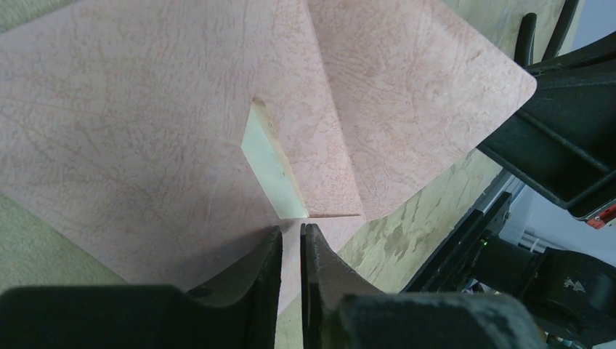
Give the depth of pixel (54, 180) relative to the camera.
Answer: about 86mm
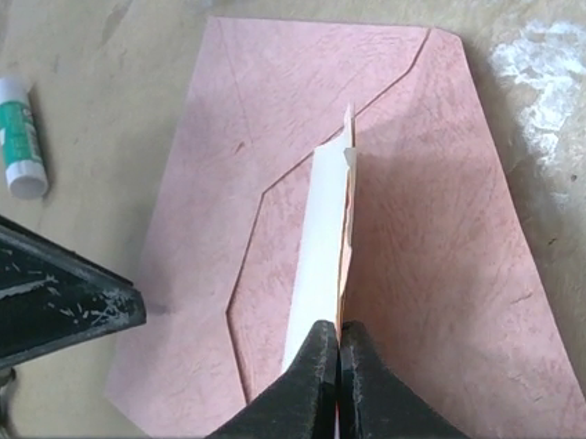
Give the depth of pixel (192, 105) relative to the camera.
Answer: about 255mm
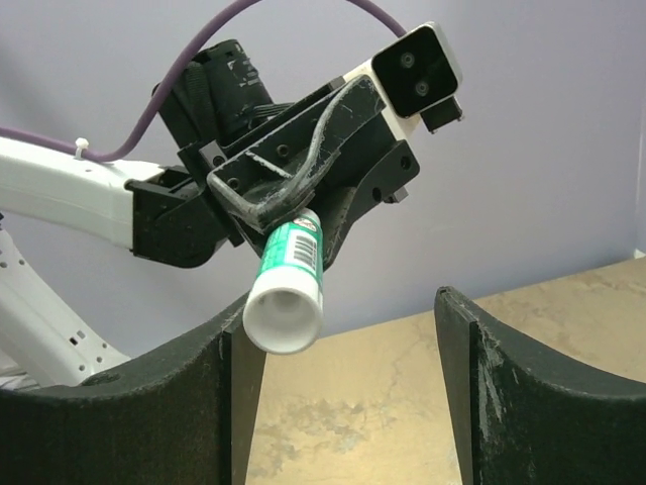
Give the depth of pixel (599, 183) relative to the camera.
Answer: about 701mm
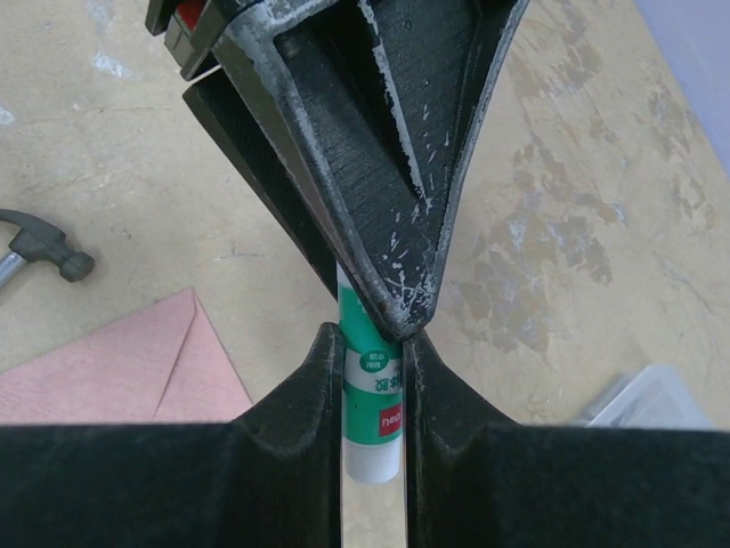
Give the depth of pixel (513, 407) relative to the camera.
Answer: about 342mm
